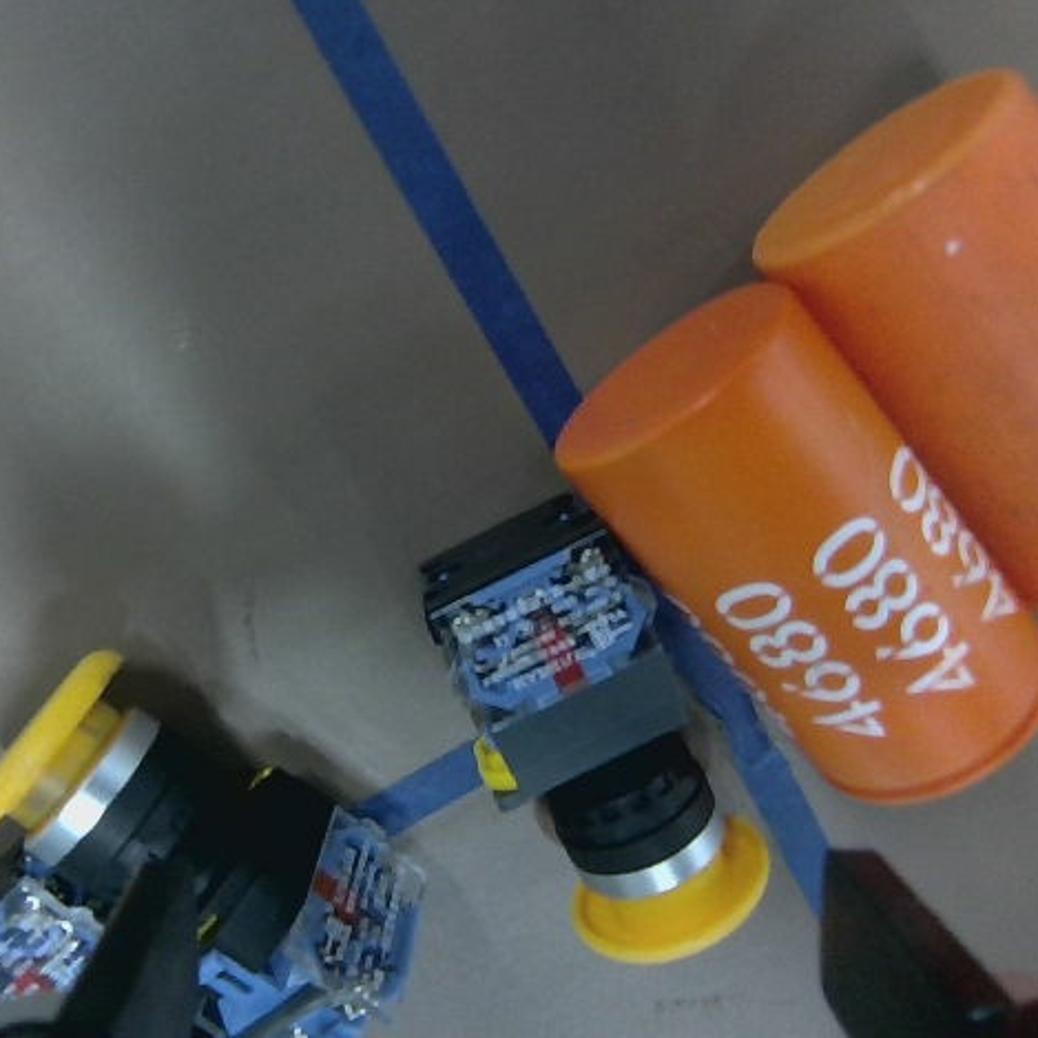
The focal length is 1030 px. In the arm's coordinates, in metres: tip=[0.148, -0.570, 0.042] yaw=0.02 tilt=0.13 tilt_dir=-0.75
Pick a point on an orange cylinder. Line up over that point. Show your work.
Orange cylinder: pixel (735, 452)
Spot straight below the gripper: (460, 747)
Error right in the image ≈ 0.036 m
Error up in the image ≈ 0.066 m
Image right, in the arm's axes = (cos(yaw), sin(yaw)) = (cos(0.02), sin(0.02)) = (1.000, 0.020)
Image up, in the arm's axes = (-sin(yaw), cos(yaw)) = (-0.020, 1.000)
Move = error right × image right + error up × image up = 0.036 × (1.000, 0.020) + 0.066 × (-0.020, 1.000) = (0.035, 0.067) m
Goal = tip + move = (0.148, -0.570) + (0.035, 0.067) = (0.183, -0.503) m
Length of the move = √(0.035² + 0.067²) = 0.076 m
Lined up to begin with (within 0.02 m)? 0.076 ≥ 0.02, so no
